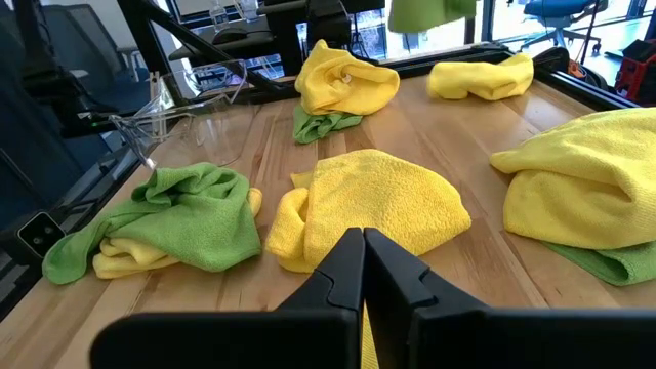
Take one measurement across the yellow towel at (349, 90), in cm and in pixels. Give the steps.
Actual size ≈ 15.8 cm
Endpoints: (300, 70), (384, 105)
Size in the image = sqrt((384 - 300)^2 + (105 - 70)^2) = 91 px
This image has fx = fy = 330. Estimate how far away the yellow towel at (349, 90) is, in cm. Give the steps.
Depth = focal length * actual size / size in the image = 330 * 15.8 / 91 = 57.3 cm
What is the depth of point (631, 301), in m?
0.24
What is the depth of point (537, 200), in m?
0.30
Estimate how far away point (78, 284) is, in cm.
35.2
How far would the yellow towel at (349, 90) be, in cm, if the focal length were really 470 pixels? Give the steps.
Depth = focal length * actual size / size in the image = 470 * 15.8 / 91 = 81.6 cm
